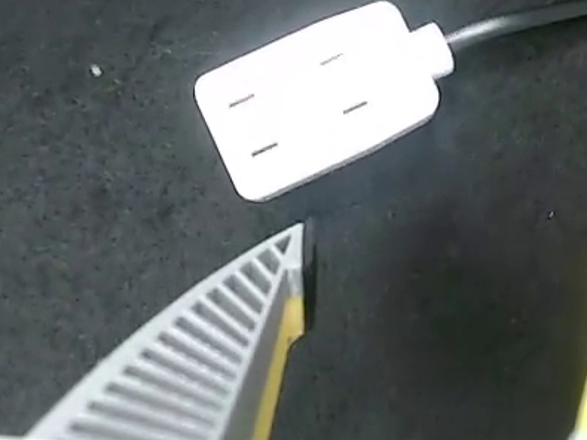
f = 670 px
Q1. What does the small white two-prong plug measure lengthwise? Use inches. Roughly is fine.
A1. 2 inches

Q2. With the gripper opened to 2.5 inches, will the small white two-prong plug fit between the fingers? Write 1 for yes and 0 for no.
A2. 1

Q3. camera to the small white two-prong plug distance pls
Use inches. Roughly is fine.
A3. 6 inches

